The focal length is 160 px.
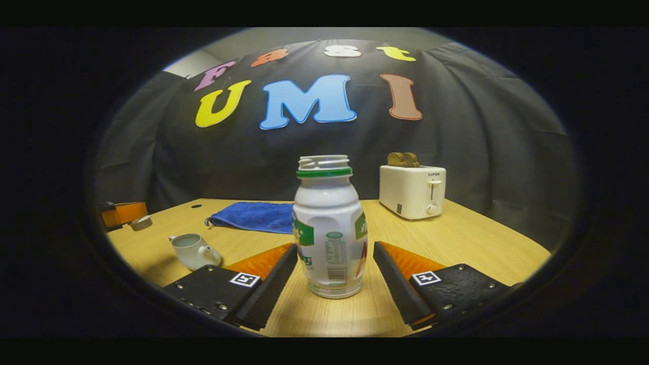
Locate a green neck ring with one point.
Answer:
(325, 173)

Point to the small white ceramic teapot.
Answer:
(191, 250)

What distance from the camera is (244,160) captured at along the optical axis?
1.783 ft

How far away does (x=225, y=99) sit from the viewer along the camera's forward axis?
444 millimetres

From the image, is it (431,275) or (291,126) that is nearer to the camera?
(431,275)

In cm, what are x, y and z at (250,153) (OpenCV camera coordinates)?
(-29.3, -18.3, 53.2)

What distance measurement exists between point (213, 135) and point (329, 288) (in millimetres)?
784

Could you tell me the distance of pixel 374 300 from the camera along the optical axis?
0.13 meters

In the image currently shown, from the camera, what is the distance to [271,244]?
27.3cm

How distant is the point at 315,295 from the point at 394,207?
34.1 cm

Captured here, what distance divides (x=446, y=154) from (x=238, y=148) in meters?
0.86

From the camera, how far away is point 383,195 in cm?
48.0

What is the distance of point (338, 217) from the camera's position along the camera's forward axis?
0.343ft

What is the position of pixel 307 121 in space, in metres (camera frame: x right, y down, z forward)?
(-0.063, -0.291, 0.476)

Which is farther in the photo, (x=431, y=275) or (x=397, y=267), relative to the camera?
(x=397, y=267)

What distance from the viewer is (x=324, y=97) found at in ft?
1.44

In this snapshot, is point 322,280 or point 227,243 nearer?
point 322,280

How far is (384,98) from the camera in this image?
0.42 metres

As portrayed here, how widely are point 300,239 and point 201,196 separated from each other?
77.1 centimetres
